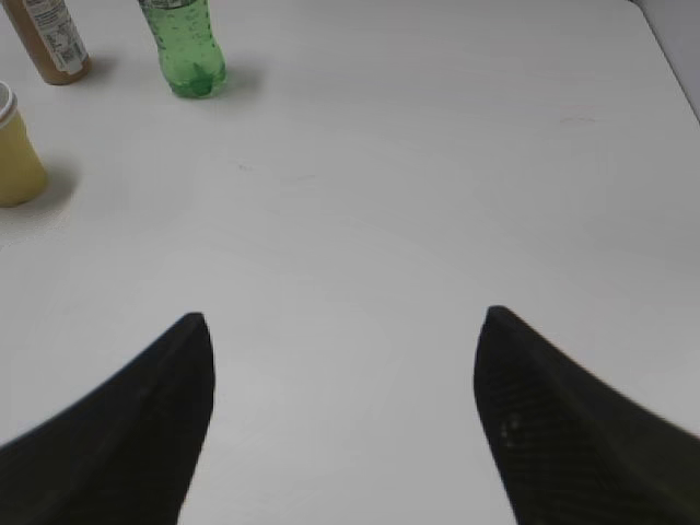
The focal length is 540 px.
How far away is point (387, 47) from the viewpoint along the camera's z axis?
57.1 centimetres

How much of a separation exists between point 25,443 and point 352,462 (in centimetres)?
26.8

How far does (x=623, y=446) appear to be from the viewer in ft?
0.230

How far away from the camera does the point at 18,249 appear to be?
421 mm

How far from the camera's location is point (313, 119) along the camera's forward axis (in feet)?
1.653

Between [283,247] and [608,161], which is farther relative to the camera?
[608,161]

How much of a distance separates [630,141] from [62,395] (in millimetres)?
482

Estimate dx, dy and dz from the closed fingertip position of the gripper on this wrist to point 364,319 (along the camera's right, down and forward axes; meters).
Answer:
(0.010, 0.028, 0.251)

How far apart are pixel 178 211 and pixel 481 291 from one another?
0.248 meters

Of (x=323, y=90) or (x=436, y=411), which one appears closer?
(x=436, y=411)

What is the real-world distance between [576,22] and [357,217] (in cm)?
35.9

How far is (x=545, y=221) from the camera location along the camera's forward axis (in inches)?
16.51

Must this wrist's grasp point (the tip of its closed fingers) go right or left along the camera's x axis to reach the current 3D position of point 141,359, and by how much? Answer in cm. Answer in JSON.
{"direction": "left", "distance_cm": 3.6}

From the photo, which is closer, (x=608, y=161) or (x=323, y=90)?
(x=608, y=161)

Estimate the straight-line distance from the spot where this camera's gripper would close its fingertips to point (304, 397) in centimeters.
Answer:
23.2

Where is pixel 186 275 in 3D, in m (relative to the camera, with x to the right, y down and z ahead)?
(-0.123, 0.024, 0.400)

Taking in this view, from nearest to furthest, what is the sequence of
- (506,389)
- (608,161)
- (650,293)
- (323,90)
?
(506,389) → (650,293) → (608,161) → (323,90)

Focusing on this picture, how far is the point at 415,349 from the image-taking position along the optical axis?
357mm

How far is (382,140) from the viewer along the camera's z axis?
0.484 metres

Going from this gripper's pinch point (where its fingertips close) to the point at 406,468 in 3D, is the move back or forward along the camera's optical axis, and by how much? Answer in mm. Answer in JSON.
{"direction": "forward", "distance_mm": 191}

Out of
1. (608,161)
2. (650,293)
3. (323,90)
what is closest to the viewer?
(650,293)

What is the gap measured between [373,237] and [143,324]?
17.7 centimetres

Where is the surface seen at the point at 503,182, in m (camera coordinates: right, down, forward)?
(0.126, -0.050, 0.447)

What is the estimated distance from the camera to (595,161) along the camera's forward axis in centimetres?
45.8

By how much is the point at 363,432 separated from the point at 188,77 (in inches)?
14.37

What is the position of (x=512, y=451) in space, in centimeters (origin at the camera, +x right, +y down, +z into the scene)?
(3.0, 3.9, 10.2)

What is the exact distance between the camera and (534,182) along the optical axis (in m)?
0.446
